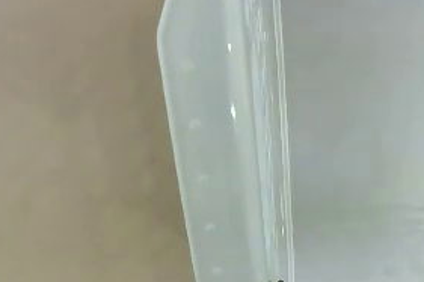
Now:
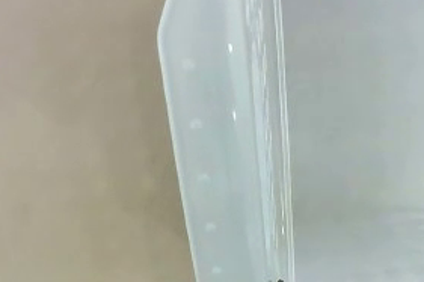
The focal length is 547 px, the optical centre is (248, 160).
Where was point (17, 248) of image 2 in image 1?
[16, 247]
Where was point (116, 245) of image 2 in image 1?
[116, 243]
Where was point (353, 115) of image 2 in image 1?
[351, 113]
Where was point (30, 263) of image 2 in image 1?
[30, 262]
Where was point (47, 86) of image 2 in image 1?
[46, 85]
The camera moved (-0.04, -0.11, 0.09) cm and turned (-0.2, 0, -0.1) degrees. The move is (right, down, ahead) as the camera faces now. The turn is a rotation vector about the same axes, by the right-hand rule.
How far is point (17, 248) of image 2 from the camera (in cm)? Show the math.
Same point in image 1: (16, 247)
Lens distortion: too large to triangulate
Estimated depth ≈ 19.6 cm
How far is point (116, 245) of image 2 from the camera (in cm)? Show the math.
Same point in image 1: (116, 243)
Lens distortion: small
With the camera's turn undone = (116, 243) rotated by (0.2, 0, 0.1) degrees = (116, 241)
Disparity in y = 241 - 245 = -4 px, too small to triangulate
Estimated depth ≈ 19.5 cm
